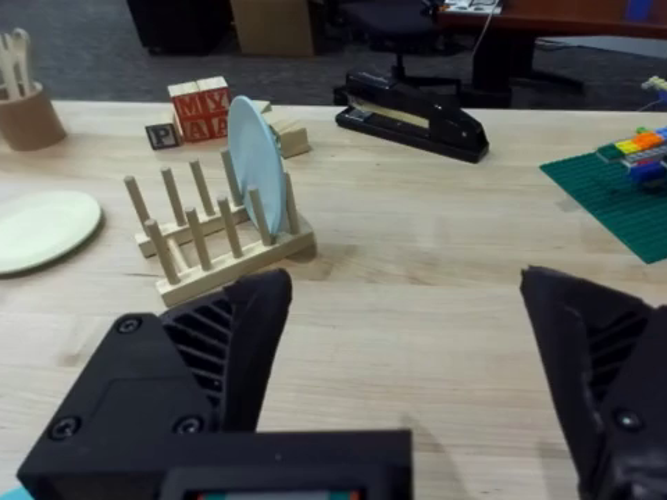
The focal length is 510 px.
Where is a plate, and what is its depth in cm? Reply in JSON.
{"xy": [253, 147], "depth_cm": 39.5}
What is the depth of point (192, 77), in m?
2.856
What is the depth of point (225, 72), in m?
2.887
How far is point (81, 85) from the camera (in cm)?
278.2
